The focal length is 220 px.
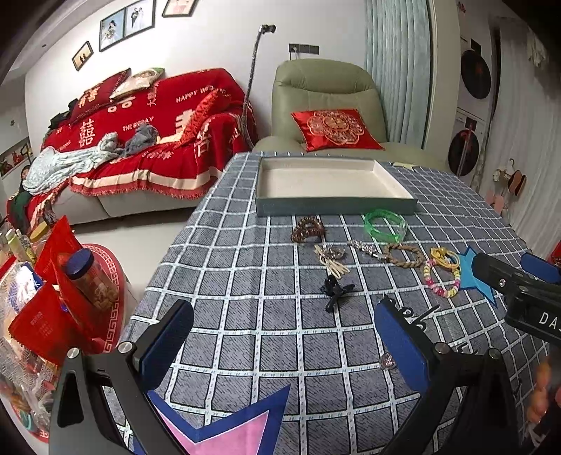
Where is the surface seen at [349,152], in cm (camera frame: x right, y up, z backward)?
(30.8, 40.5, -91.9)

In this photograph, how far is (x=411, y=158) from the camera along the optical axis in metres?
0.887

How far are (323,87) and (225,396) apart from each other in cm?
153.7

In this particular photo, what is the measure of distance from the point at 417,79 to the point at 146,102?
6.295 feet

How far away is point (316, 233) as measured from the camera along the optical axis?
300 mm

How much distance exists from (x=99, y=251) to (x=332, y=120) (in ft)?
4.050

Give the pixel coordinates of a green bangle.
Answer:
(385,225)

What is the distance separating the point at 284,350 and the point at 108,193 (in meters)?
1.363

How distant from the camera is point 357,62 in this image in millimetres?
1349

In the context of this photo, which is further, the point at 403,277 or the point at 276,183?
the point at 276,183

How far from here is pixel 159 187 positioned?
3.279ft

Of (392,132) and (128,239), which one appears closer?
(128,239)

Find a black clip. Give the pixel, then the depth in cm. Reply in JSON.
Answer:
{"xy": [335, 290], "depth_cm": 21.5}

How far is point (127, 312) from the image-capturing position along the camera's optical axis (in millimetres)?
424

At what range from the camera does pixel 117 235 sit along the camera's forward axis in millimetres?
1179

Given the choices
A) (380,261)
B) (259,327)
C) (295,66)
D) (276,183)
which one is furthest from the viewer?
(295,66)

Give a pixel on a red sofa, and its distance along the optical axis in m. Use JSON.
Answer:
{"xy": [117, 125], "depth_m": 1.200}

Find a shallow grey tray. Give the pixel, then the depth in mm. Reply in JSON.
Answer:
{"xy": [336, 206], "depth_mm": 337}

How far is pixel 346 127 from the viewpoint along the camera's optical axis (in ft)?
3.288

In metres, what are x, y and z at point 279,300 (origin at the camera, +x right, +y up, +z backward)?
(-0.004, -0.065, -0.224)

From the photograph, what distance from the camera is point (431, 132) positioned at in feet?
3.447
